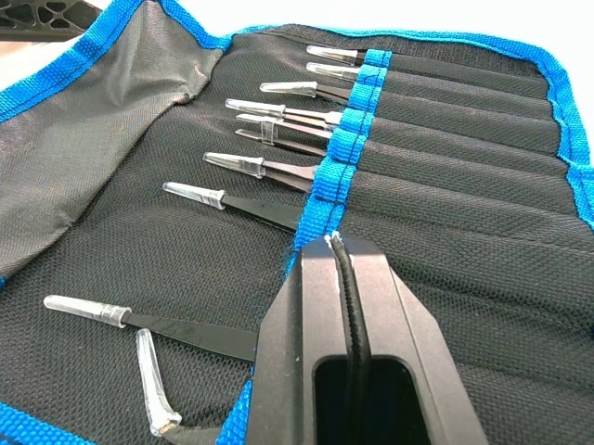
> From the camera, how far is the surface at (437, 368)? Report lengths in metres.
0.056 metres
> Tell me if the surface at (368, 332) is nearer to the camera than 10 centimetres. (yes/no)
Yes
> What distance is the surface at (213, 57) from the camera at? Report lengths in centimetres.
19.0 centimetres
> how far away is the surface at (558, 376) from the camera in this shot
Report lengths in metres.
0.089 metres
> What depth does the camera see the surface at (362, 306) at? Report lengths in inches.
2.5 inches
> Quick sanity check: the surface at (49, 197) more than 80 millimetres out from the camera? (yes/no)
Yes
